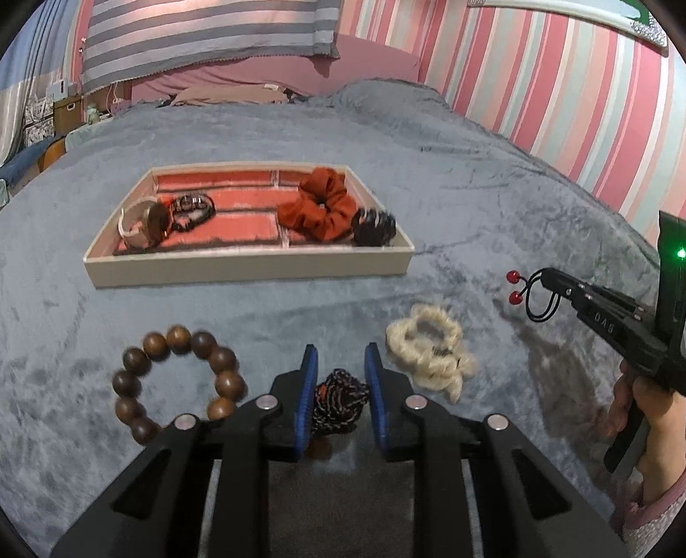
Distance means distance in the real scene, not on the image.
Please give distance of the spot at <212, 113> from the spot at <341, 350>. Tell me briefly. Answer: Just about 109.8cm.
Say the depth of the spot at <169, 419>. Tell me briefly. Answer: Roughly 12.9cm.
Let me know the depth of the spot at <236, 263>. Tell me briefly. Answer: Around 21.7cm.
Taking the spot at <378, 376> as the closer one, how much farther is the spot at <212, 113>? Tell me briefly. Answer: Close to 75.6cm.
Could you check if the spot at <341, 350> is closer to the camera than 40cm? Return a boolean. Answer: true
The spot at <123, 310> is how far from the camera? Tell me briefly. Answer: I'd say 17.6cm.
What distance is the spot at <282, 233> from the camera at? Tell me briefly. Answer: 30.5cm from the camera.
